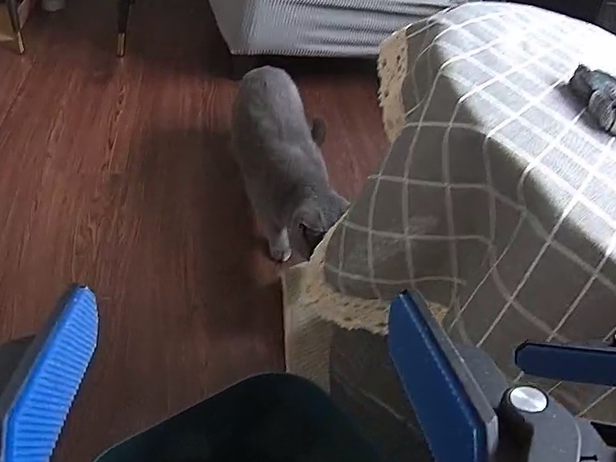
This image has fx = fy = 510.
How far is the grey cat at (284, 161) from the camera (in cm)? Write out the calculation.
Actual size ≈ 14.2 cm
Edge pixels: (243, 176), (319, 150)
Size in pixels = √((319 - 243)² + (176 - 150)²) = 80 px
Depth = focal length · actual size / size in pixels = 510 · 14.2 / 80 = 90.5 cm
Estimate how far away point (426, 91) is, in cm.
34.5
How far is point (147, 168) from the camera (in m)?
0.999
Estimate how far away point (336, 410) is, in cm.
36.9
